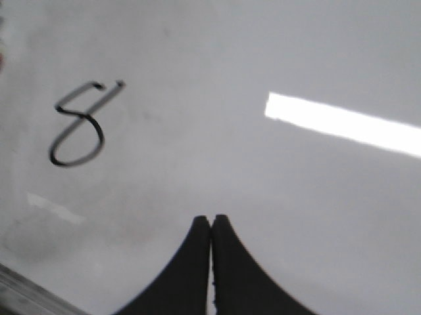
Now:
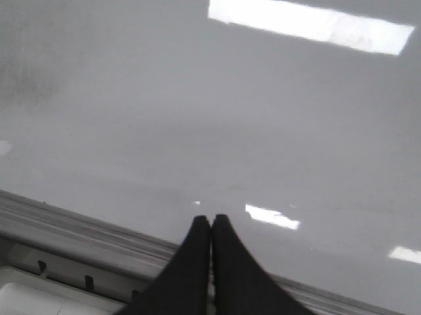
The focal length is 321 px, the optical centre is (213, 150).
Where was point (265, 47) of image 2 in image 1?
[327, 230]
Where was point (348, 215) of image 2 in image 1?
out of view
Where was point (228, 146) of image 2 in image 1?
out of view
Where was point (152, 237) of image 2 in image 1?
out of view
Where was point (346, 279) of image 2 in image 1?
out of view
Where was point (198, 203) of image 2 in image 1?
out of view
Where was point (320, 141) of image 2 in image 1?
out of view
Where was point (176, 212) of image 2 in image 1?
out of view
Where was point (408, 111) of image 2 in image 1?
out of view
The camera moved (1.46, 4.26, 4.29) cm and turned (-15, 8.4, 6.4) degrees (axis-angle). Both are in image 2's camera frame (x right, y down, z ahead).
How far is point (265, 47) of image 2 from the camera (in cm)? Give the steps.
In image 1: (327, 230)
Lens distortion: small
With the camera's turn undone = (327, 230) rotated by (15, -8.4, -6.4) degrees = (277, 133)
Parallax in y = 133 - 47 = 86 px
Pixels from centre = 133 - 150 = -17 px
Depth = (focal length × move down - pixels from centre × move ahead) / parallax = (321 × 4.26 - (-17) × 4.29) / 86 = (1367.46 - (-72.93)) / 86 = 1440.39 / 86 = 16.7 cm
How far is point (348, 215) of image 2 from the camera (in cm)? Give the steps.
In image 1: out of view, so can't triangulate
Estimated depth ≈ 16.3 cm
